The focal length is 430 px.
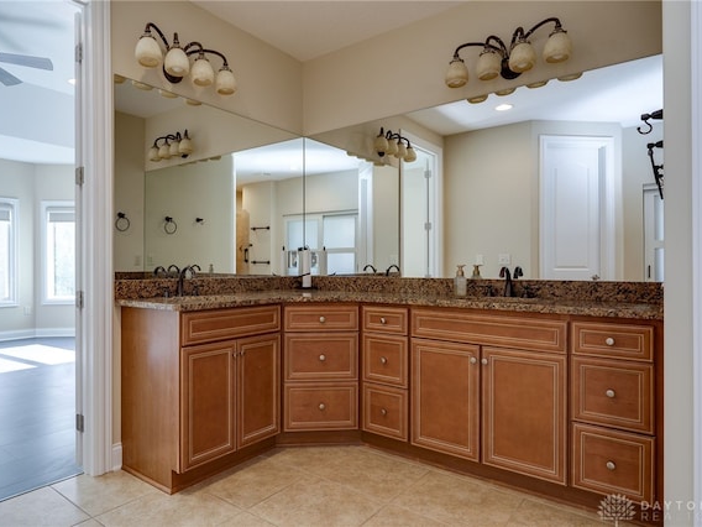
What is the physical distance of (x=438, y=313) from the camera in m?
2.31

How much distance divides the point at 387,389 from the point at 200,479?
3.58ft

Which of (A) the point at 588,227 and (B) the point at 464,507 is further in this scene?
(A) the point at 588,227

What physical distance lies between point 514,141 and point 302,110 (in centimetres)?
170

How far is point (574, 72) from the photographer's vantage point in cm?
235

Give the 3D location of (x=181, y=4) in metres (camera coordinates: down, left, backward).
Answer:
(-1.57, 1.03, -2.59)

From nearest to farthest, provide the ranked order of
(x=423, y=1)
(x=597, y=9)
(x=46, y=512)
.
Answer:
(x=46, y=512)
(x=597, y=9)
(x=423, y=1)

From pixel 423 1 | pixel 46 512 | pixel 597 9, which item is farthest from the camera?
pixel 423 1

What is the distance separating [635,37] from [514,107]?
24.8 inches

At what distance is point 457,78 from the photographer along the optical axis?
2.59 metres

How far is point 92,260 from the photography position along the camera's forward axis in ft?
7.21

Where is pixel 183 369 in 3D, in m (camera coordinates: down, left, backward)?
(0.50, 0.79, -2.02)

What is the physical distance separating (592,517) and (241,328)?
1.85 m

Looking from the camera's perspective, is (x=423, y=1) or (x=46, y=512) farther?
(x=423, y=1)

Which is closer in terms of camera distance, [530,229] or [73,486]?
[73,486]

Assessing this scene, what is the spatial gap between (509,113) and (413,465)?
2107 millimetres

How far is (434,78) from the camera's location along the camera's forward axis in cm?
281

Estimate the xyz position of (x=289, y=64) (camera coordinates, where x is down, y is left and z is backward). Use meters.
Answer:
(-1.56, 0.48, -3.38)

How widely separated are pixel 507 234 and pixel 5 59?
12.6ft

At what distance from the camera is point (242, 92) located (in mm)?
3020

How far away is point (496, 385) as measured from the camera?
2.12 m

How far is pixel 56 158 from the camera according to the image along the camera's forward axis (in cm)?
607

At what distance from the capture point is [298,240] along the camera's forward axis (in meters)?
3.41
